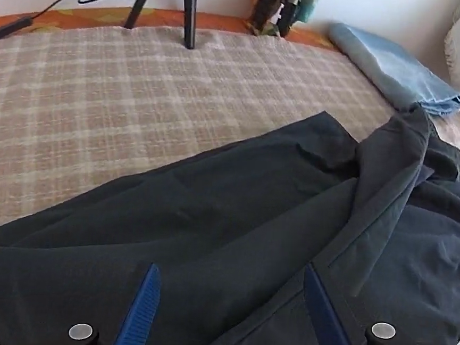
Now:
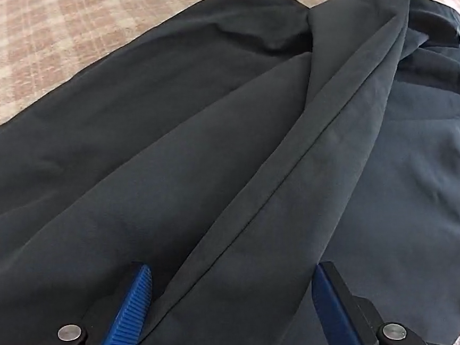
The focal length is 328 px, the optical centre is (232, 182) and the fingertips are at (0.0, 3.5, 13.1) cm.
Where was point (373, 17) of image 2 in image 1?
[399, 153]
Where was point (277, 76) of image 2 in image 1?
[335, 192]
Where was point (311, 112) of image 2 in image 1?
[355, 221]
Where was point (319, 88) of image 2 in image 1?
[361, 205]
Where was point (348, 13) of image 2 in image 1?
[383, 148]
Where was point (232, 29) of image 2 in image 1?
[307, 149]
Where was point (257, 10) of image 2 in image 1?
[324, 138]
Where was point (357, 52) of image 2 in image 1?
[388, 183]
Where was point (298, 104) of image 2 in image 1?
[346, 214]
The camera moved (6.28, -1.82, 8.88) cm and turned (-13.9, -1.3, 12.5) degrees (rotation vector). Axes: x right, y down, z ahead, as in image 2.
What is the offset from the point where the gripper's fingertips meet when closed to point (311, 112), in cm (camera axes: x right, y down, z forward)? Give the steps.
Match in image 1: (355, 221)
Lens distortion: too large to triangulate
Depth by eye ≈ 13.9 cm
Right of the camera ≈ 3.5 cm
Down from the camera ≈ -3.1 cm
Offset = (right, down, depth) − fingertips = (3.5, -3.1, 13.9) − (0.0, 3.5, 13.1) = (3.5, -6.6, 0.8) cm
Between the fingers? no
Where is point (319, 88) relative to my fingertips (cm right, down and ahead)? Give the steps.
Match in image 1: (361, 205)
Lens distortion: too large to triangulate
Depth by eye ≈ 15.9 cm
Right of the camera ≈ 4.5 cm
Down from the camera ≈ -4.8 cm
Offset = (right, down, depth) − fingertips = (4.5, -4.8, 15.9) − (0.0, 3.5, 13.1) = (4.5, -8.3, 2.8) cm
Between the fingers? no
